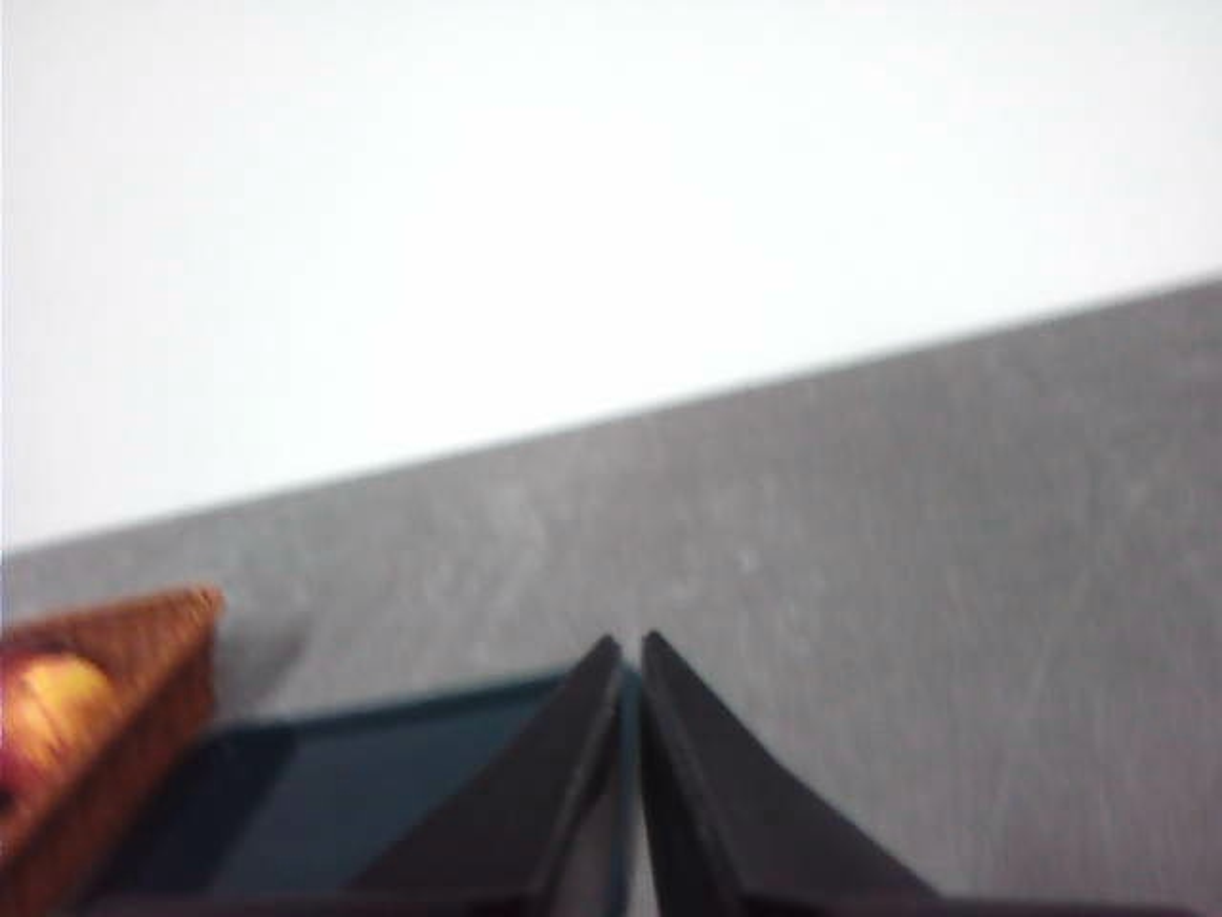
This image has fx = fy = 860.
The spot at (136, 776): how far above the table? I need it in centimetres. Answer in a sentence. It's 1.8 centimeters up.
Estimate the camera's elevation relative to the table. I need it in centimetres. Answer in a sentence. The camera is at 27.6 centimeters.
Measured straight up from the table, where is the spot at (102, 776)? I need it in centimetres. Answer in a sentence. It's 3.6 centimeters up.
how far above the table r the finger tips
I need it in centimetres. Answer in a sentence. The tips are 20.0 centimeters up.
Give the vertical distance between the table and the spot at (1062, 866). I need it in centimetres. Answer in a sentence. Its height is 0.0 centimeters.
